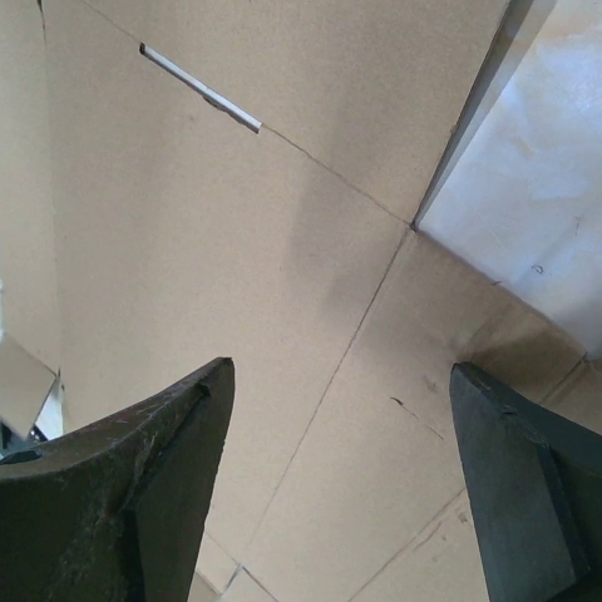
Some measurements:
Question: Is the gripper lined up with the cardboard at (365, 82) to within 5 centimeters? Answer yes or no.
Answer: no

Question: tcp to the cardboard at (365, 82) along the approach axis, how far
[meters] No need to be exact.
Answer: 0.05

